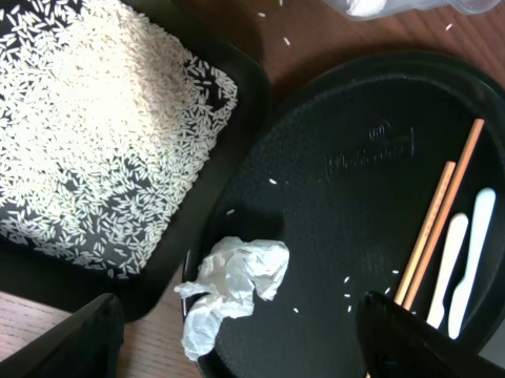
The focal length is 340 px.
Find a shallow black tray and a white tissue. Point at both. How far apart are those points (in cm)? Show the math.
Shallow black tray: at (366, 132), depth ≈ 27.8 cm
White tissue: at (244, 267), depth ≈ 24.1 cm
Gap in the image plane ≈ 14.2 cm
Depth gap = 27.8 - 24.1 = 3.7 cm
Straight-line distance = √(gap in the image plane² + depth gap²) = √(14.2² + 3.7²) = 14.7 cm
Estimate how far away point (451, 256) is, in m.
0.337
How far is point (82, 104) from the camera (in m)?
0.213
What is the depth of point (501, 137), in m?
0.320
